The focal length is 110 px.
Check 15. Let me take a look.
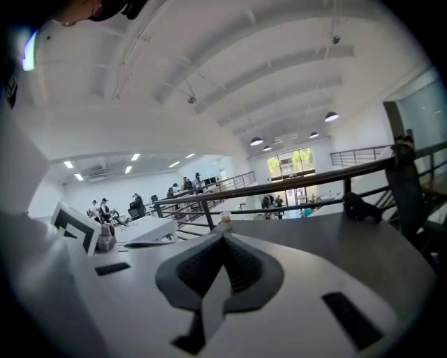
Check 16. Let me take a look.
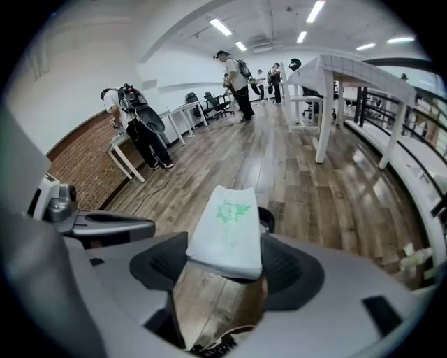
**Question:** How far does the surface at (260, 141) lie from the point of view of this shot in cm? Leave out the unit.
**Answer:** 123

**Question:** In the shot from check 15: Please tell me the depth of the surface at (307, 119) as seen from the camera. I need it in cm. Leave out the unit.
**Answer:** 446

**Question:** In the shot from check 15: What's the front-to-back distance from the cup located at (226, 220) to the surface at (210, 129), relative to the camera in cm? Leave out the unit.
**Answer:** 355

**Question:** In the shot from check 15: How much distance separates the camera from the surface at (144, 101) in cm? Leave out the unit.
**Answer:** 197

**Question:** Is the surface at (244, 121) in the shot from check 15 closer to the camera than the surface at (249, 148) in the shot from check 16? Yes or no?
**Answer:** no

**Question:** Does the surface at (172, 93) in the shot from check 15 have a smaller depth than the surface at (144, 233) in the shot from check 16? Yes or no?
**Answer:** no

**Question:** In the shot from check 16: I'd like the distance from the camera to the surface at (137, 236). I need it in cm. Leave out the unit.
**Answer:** 10

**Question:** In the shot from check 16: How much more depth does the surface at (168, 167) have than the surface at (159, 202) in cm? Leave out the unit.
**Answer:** 52

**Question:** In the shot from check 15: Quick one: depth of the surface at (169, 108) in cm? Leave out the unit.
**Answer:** 266

